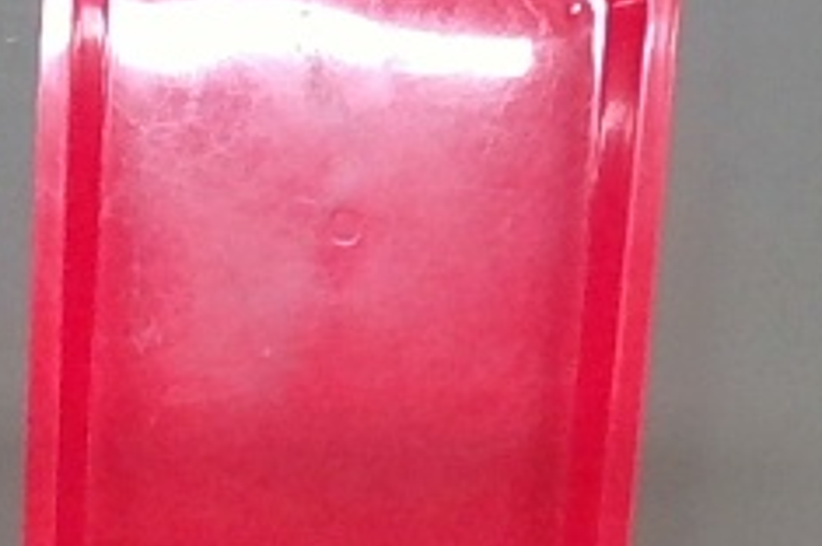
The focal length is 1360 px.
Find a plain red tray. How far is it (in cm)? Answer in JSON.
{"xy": [351, 131], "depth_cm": 59.7}
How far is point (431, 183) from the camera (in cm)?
60.0
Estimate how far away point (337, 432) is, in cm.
61.5
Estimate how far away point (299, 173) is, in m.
0.599
